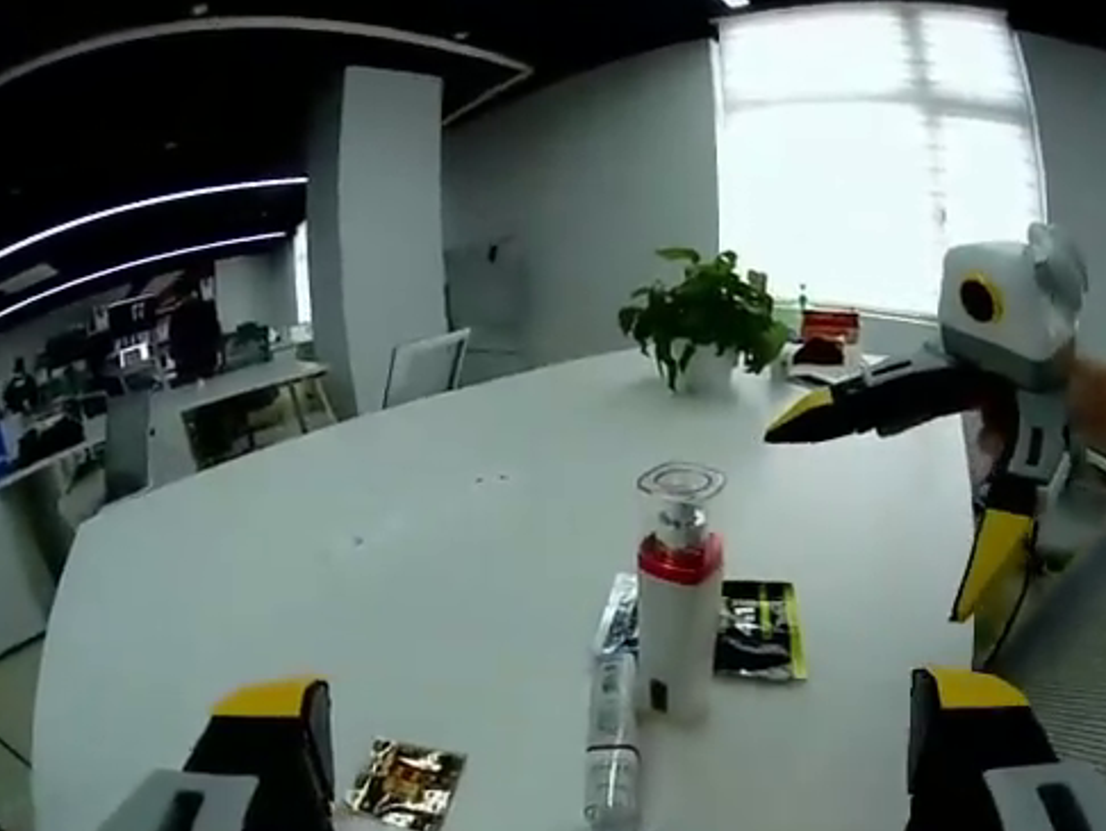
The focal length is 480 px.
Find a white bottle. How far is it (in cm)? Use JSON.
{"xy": [679, 561], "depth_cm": 23.0}
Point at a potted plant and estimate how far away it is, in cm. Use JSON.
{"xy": [708, 322], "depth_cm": 96.7}
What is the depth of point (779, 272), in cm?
229.7
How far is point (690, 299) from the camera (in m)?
0.973
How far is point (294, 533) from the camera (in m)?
0.494
